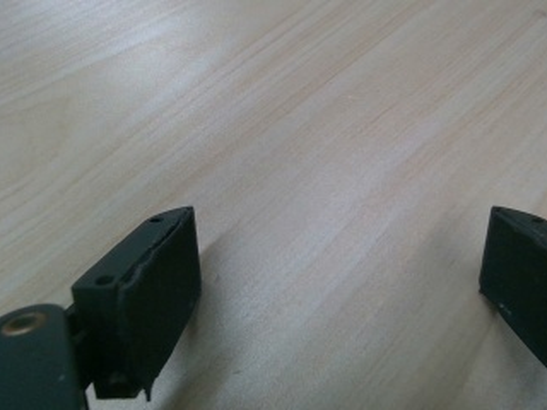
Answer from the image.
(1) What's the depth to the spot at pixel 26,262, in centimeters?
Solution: 11.5 centimetres
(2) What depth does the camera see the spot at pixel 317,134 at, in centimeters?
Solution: 13.0 centimetres
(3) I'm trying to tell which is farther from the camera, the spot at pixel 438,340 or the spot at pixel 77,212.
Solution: The spot at pixel 77,212
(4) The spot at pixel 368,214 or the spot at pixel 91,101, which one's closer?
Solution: The spot at pixel 368,214
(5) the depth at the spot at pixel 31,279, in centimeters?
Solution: 11.2 centimetres
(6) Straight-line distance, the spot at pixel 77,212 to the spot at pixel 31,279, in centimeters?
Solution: 2.3 centimetres
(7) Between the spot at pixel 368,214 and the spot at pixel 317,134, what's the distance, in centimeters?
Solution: 3.5 centimetres
